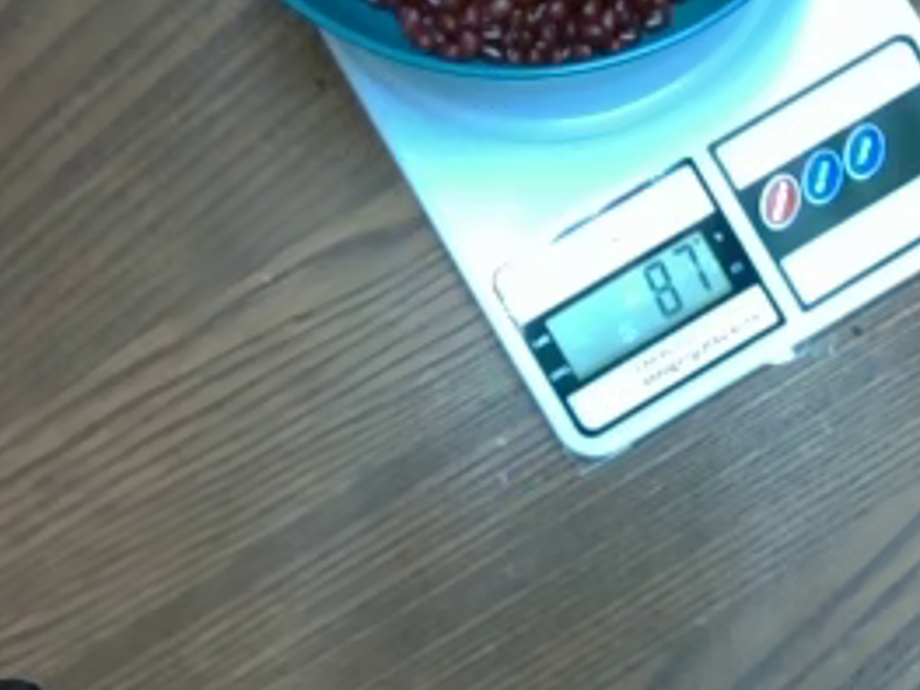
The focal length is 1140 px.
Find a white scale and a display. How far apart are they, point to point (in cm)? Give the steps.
White scale: at (683, 201), depth ≈ 33.1 cm
Display: at (676, 285), depth ≈ 33.2 cm
Offset in the image plane ≈ 2.4 cm
Depth offset = 33.2 - 33.1 = 0.1 cm
Distance = √(offset in the image plane² + depth offset²) = √(2.4² + 0.1²) = 2.4 cm
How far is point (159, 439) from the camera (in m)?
0.347
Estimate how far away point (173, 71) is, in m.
0.356
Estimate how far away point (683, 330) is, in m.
0.332
